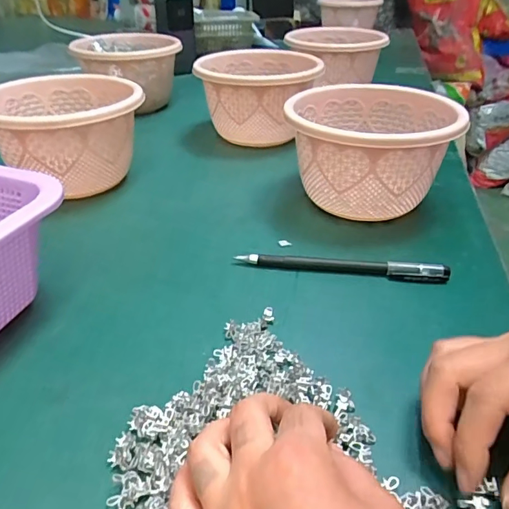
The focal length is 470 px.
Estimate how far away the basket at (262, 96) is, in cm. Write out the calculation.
Edge pixels: (192, 70), (324, 70)
Physical span across the line of sight ~ 15.8 cm
Span in the image = 324 - 192 = 132 px
Depth = focal length * physical span / span in the image = 470 * 15.8 / 132 = 56.3 cm
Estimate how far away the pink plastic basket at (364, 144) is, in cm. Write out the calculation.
Edge pixels: (284, 115), (469, 115)
Physical span across the line of sight ~ 16.4 cm
Span in the image = 469 - 284 = 185 px
Depth = focal length * physical span / span in the image = 470 * 16.4 / 185 = 41.7 cm
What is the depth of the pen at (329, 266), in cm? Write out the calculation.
Edge pixels: (236, 262), (451, 274)
Physical span across the line of sight ~ 15.8 cm
Span in the image = sqrt((451 - 236)**2 + (274 - 262)**2) = 215 px
Depth = focal length * physical span / span in the image = 470 * 15.8 / 215 = 34.5 cm
